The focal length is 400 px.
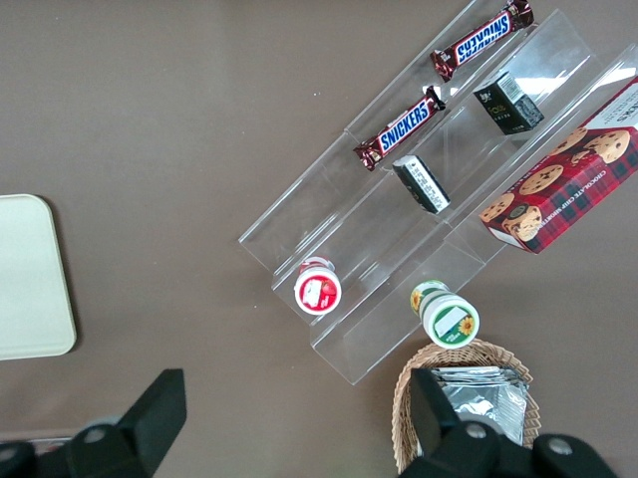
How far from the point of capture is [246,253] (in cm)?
60.9

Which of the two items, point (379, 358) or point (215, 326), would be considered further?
point (215, 326)

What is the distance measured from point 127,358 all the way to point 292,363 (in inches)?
10.29

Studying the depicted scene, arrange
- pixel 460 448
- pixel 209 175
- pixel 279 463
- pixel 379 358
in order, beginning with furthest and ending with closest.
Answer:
pixel 279 463
pixel 209 175
pixel 379 358
pixel 460 448

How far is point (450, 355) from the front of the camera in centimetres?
62.2

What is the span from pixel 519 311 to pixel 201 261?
50.6 cm

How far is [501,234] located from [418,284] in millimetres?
115

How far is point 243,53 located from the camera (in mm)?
559

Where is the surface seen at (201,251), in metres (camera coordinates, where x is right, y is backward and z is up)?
(-0.189, -0.605, -0.024)

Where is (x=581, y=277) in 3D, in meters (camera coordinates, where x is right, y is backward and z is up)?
(0.403, -0.627, -0.065)

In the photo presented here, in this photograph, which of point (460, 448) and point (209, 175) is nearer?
point (460, 448)

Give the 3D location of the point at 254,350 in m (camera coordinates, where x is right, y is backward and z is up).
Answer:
(-0.112, -0.631, -0.182)

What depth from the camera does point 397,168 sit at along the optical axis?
1.489ft

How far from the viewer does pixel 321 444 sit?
0.66 meters

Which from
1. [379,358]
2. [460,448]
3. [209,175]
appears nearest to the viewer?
[460,448]

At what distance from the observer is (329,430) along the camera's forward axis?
656 mm

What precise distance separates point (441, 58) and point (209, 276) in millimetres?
450

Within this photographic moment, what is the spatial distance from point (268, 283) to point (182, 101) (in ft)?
0.97

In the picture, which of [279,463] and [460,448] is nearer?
[460,448]

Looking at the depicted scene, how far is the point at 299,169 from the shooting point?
58.9cm

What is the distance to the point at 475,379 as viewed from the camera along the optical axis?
1.923ft

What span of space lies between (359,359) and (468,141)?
35.3 centimetres

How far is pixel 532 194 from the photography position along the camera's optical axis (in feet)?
1.23
